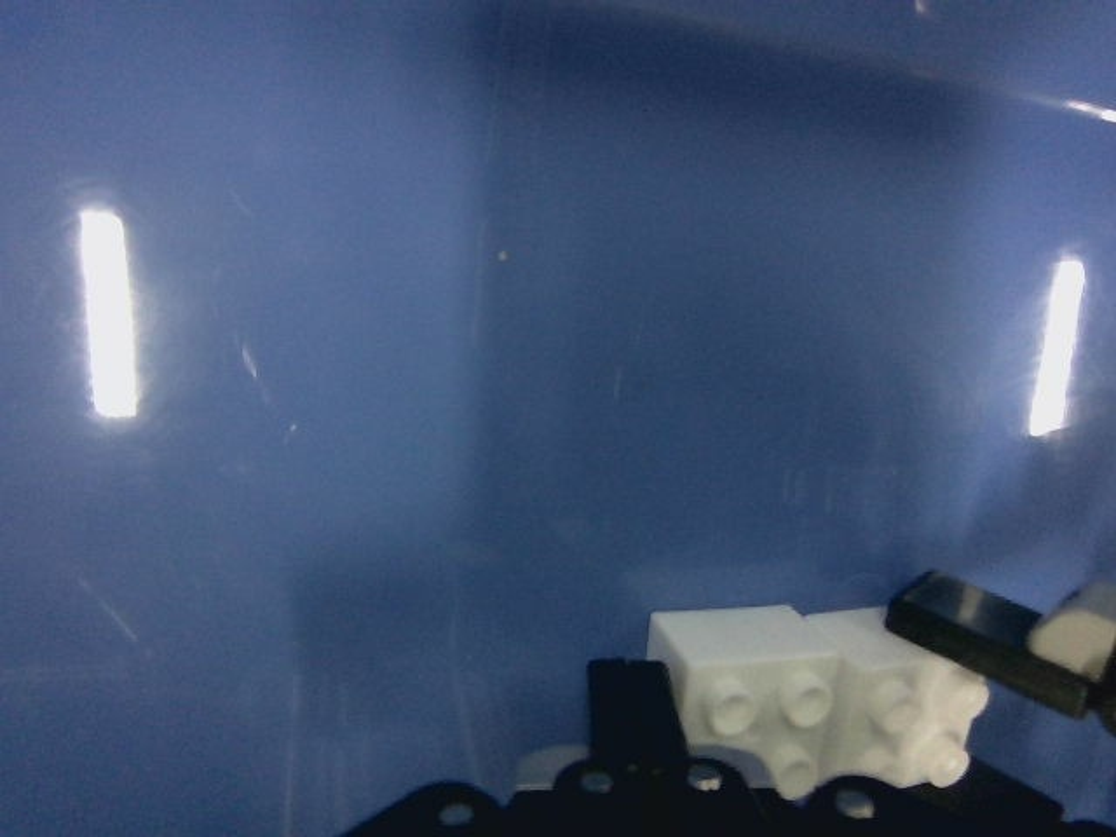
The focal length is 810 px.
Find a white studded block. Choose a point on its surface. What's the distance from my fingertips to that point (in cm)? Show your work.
Where the fingertips would meet: at (625, 711), depth ≈ 16.0 cm
White studded block: at (754, 675), depth ≈ 15.2 cm
Forward = object depth - fingertip depth = 15.2 - 16.0 = -0.8 cm
Right of the fingertips ≈ 2.3 cm
Down from the fingertips ≈ -1.0 cm
Total distance = √(forward² + right² + down²) = √((-0.8)² + 2.3² + (-1.0)²) = 2.6 cm
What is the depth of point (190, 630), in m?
0.144
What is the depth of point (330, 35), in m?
0.125
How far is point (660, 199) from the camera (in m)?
0.146
